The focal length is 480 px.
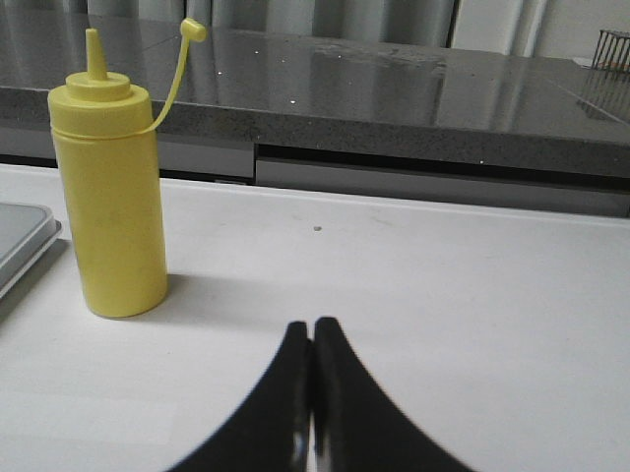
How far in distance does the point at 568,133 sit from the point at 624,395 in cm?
32.3

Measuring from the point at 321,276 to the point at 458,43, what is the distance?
843mm

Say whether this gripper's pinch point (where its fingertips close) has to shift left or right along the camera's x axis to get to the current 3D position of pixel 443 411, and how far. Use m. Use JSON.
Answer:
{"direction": "right", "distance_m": 0.082}

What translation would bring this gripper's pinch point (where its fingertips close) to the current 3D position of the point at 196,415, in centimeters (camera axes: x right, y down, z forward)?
(-7.4, 8.5, 18.3)

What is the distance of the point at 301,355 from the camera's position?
0.096 m

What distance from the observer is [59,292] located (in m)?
0.389

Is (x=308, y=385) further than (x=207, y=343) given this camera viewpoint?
No

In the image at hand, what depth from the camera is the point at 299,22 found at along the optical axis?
1.094m

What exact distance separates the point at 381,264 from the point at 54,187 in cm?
37.8

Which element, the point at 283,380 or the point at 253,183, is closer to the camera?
the point at 283,380

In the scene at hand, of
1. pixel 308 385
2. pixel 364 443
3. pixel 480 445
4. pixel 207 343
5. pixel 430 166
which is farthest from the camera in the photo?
pixel 430 166

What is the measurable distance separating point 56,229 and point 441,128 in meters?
0.401

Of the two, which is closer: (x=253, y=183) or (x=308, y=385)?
(x=308, y=385)

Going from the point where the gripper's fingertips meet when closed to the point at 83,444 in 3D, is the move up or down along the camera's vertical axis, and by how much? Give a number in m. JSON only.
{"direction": "down", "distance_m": 0.092}

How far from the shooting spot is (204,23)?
1.086m

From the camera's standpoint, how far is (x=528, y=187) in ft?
1.926

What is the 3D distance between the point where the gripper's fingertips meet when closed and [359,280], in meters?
0.325

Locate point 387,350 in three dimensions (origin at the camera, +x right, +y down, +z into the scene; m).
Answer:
(0.056, 0.094, 0.362)

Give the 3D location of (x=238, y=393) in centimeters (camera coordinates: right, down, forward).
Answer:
(-4.8, 11.0, 31.7)

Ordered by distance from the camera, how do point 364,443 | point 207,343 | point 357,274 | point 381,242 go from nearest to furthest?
point 364,443 < point 207,343 < point 357,274 < point 381,242

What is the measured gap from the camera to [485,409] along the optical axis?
31.9 cm

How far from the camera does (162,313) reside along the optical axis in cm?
37.8

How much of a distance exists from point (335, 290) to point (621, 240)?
0.347m

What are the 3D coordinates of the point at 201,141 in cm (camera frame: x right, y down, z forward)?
(-13.2, -9.9, 57.7)

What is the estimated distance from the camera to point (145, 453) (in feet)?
0.900

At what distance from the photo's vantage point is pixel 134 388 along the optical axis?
0.313 m

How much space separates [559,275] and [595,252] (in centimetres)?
7.8
